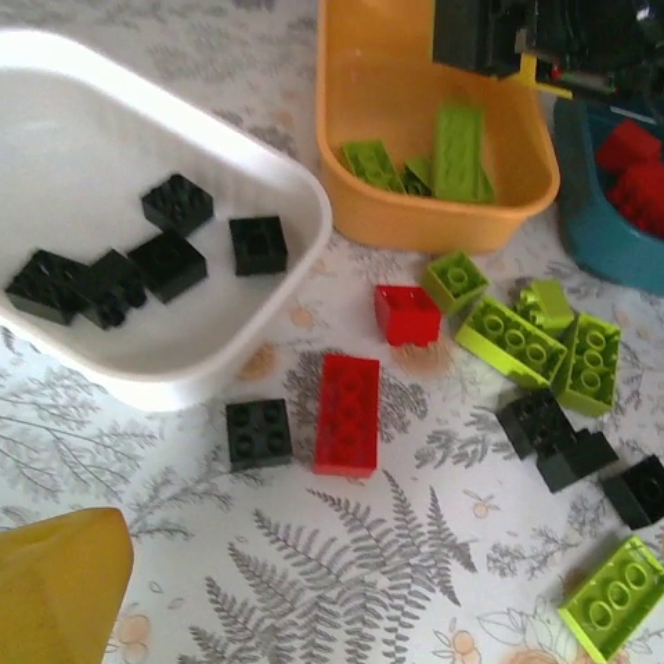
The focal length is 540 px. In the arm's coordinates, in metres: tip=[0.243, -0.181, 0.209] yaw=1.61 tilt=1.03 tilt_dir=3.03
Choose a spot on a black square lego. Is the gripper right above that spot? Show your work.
Black square lego: at (170, 266)
Going straight down, the gripper lands at: (296, 618)
Offset right in the picture ≈ -0.088 m
Offset up in the picture ≈ 0.175 m
Picture right, in the arm's axes = (cos(yaw), sin(yaw)) = (cos(1.61), sin(1.61)) = (-0.039, 0.999)
Picture up, in the arm's axes = (-sin(yaw), cos(yaw)) = (-0.999, -0.039)
Move = offset right × picture right + offset up × picture up = -0.088 × (-0.039, 0.999) + 0.175 × (-0.999, -0.039) = (-0.171, -0.095) m
Target = tip + move = (0.243, -0.181) + (-0.171, -0.095) = (0.072, -0.276) m
Length of the move = √((-0.171)² + (-0.095)²) = 0.196 m
Lined up (within 0.02 m)? 0.196 ≥ 0.02, so no
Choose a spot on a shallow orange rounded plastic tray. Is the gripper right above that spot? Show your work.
Shallow orange rounded plastic tray: at (383, 90)
Going straight down, the gripper lands at: (296, 618)
Offset right in the picture ≈ 0.040 m
Offset up in the picture ≈ 0.402 m
Picture right, in the arm's axes = (cos(yaw), sin(yaw)) = (cos(1.61), sin(1.61)) = (-0.039, 0.999)
Picture up, in the arm's axes = (-sin(yaw), cos(yaw)) = (-0.999, -0.039)
Move = offset right × picture right + offset up × picture up = 0.040 × (-0.039, 0.999) + 0.402 × (-0.999, -0.039) = (-0.403, 0.024) m
Target = tip + move = (0.243, -0.181) + (-0.403, 0.024) = (-0.160, -0.157) m
Length of the move = √((-0.403)² + 0.024²) = 0.404 m
Lined up (within 0.02 m)? 0.404 ≥ 0.02, so no
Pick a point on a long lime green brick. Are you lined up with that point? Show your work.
Long lime green brick: at (607, 607)
Going straight down, the gripper lands at: (296, 618)
Offset right in the picture ≈ 0.159 m
Offset up in the picture ≈ 0.005 m
Picture right, in the arm's axes = (cos(yaw), sin(yaw)) = (cos(1.61), sin(1.61)) = (-0.039, 0.999)
Picture up, in the arm's axes = (-sin(yaw), cos(yaw)) = (-0.999, -0.039)
Move = offset right × picture right + offset up × picture up = 0.159 × (-0.039, 0.999) + 0.005 × (-0.999, -0.039) = (-0.011, 0.159) m
Target = tip + move = (0.243, -0.181) + (-0.011, 0.159) = (0.232, -0.022) m
Length of the move = √((-0.011)² + 0.159²) = 0.159 m
Lined up (within 0.02 m)? 0.159 ≥ 0.02, so no
